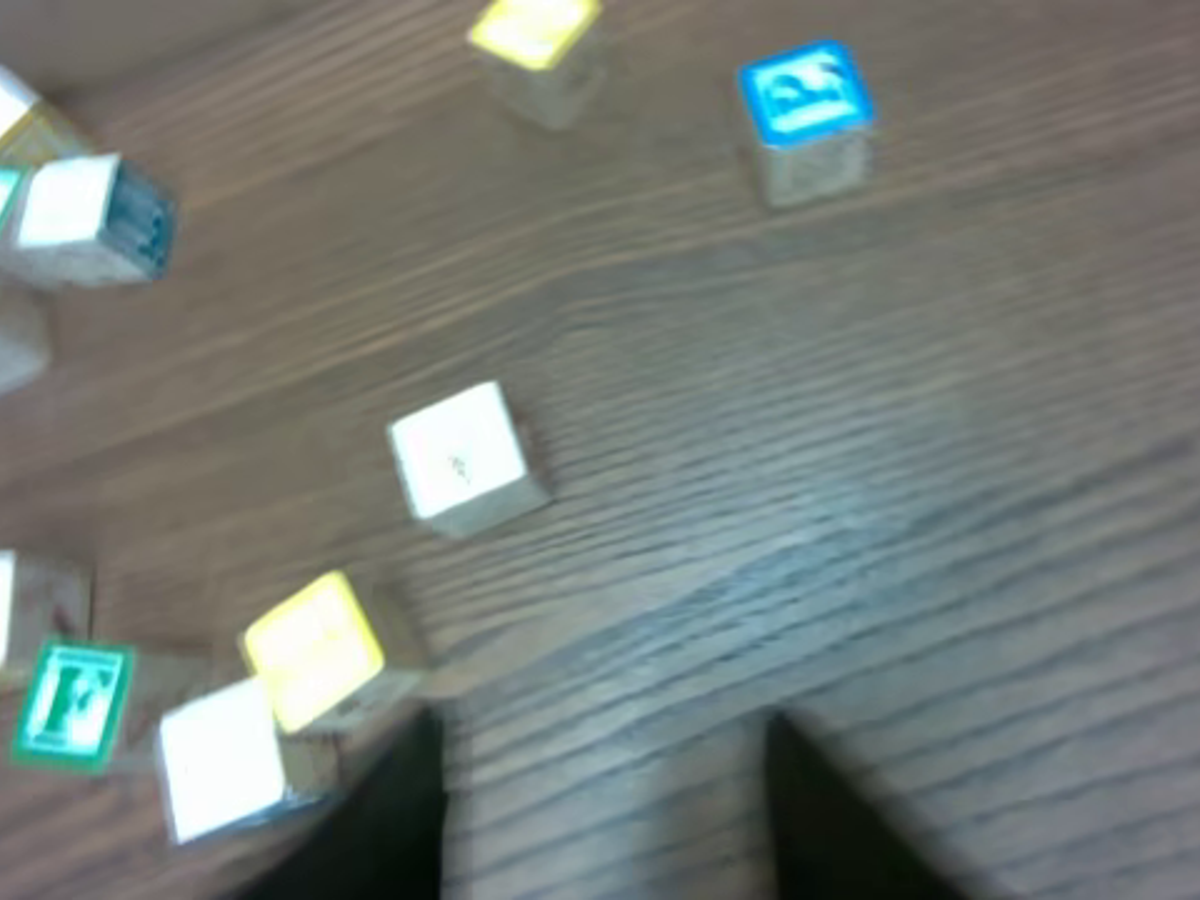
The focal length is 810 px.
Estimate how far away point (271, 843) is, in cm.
22.1
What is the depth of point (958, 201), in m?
0.243
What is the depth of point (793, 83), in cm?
22.9
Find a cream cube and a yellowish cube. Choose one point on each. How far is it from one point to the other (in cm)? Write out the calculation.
Cream cube: at (473, 486), depth ≈ 20.9 cm
Yellowish cube: at (336, 653), depth ≈ 20.2 cm
Offset across the image ≈ 5.3 cm
Depth offset = 20.9 − 20.2 = 0.7 cm
Straight-line distance = √(offset across the image² + depth offset²) = √(5.3² + 0.7²) = 5.3 cm
